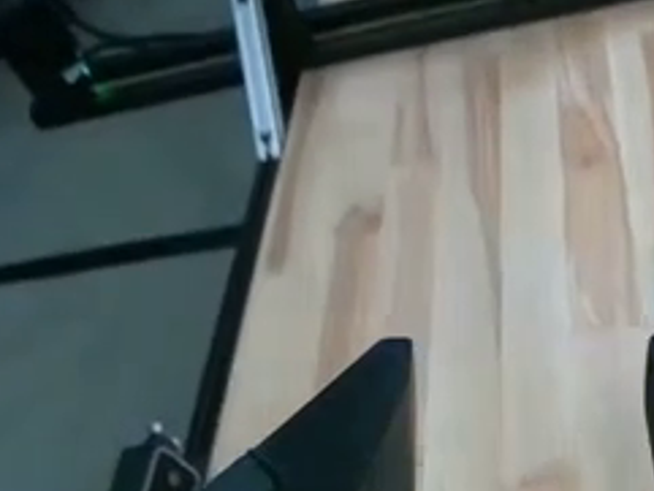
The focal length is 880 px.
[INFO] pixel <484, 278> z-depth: 58 centimeters.
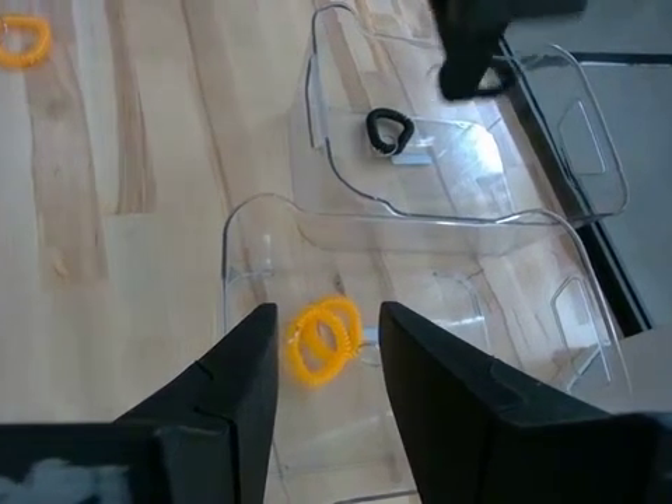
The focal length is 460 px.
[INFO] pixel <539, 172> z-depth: 51 centimeters.
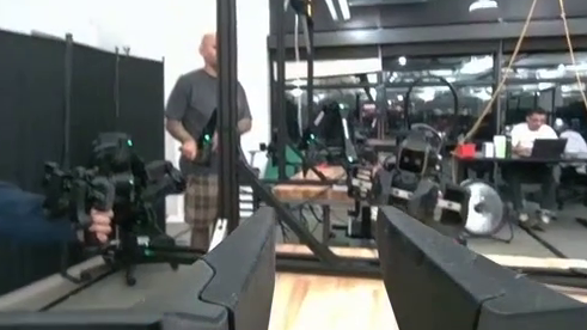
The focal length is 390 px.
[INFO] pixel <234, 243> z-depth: 8 centimeters.
